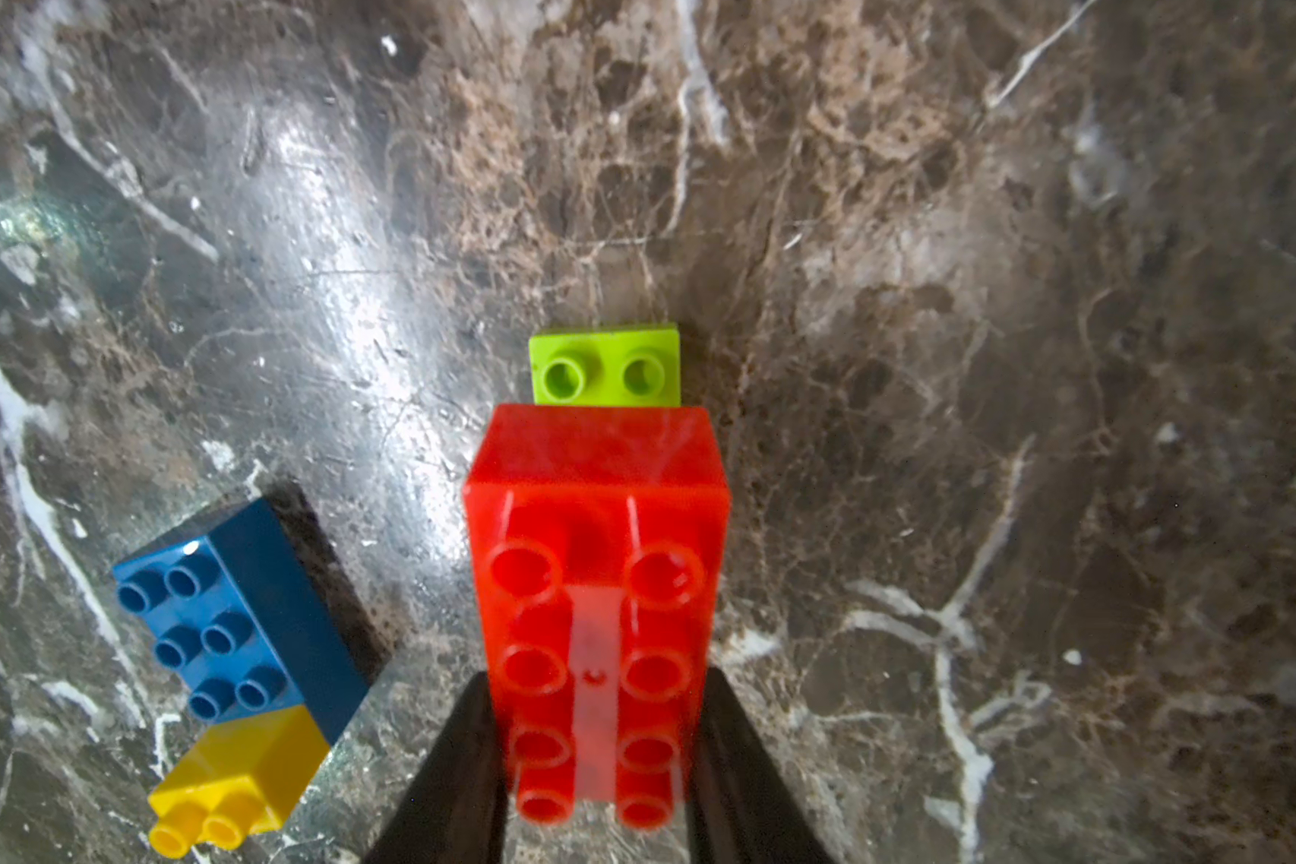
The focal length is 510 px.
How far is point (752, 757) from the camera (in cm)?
7.2
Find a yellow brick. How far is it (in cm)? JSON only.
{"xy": [237, 783], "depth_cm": 11.8}
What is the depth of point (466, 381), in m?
0.123
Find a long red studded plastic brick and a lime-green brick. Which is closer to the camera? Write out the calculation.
Long red studded plastic brick: pixel (596, 495), depth ~ 6.2 cm
Lime-green brick: pixel (617, 368), depth ~ 10.7 cm
Depths: 6.2 < 10.7
Closer to the camera: long red studded plastic brick
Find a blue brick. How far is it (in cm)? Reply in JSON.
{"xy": [216, 587], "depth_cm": 12.6}
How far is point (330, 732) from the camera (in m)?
0.139
